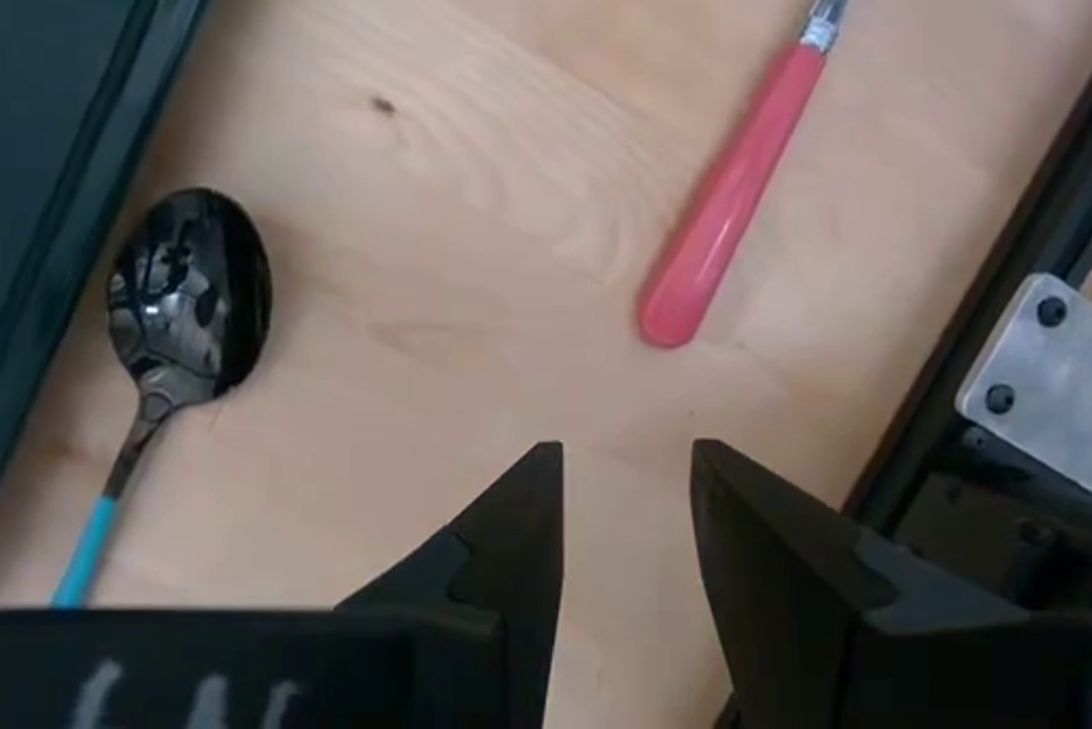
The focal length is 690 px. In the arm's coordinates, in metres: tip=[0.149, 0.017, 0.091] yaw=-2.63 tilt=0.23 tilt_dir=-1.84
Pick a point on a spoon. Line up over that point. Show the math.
Spoon: at (188, 294)
Spot straight below the gripper: (538, 348)
Gap right in the image ≈ -0.088 m
Gap up in the image ≈ 0.019 m
Image right, in the arm's axes = (cos(yaw), sin(yaw)) = (cos(-2.63), sin(-2.63)) = (-0.872, -0.490)
Image up, in the arm's axes = (-sin(yaw), cos(yaw)) = (0.490, -0.872)
Move = gap right · image right + gap up · image up = -0.088 · (-0.872, -0.490) + 0.019 · (0.490, -0.872) = (0.086, 0.027) m
New position = tip + move = (0.149, 0.017) + (0.086, 0.027) = (0.235, 0.044) m
Distance to move = √(0.086² + 0.027²) = 0.090 m
Lined up before the move (within 0.02 m)? 0.090 ≥ 0.02, so no
